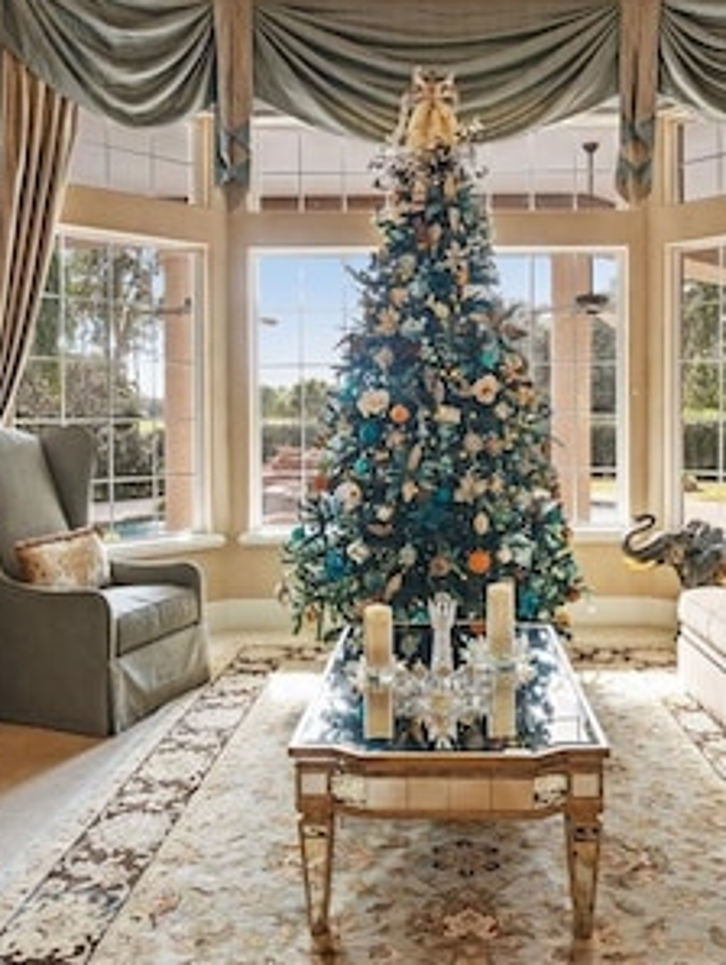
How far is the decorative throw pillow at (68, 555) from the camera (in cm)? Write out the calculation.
Opposite edges: (16, 559), (109, 559)
Actual size ≈ 40.4 cm
Size in pixels = 109 - 16 = 93 px
Focal length ≈ 970 px
Distance = focal length × actual size / size in pixels = 970 × 40.4 / 93 = 421.4 cm
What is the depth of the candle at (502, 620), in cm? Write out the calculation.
Opposite edges: (501, 579), (500, 661)
Actual size ≈ 24.7 cm
Size in pixels = √((501 - 500)² + (661 - 579)²) = 82 px
Distance = focal length × actual size / size in pixels = 970 × 24.7 / 82 = 292.2 cm
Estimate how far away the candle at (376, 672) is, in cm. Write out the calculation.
Opposite edges: (379, 602), (378, 742)
Actual size ≈ 37.9 cm
Size in pixels = √((379 - 378)² + (742 - 602)²) = 140 px
Distance = focal length × actual size / size in pixels = 970 × 37.9 / 140 = 262.6 cm
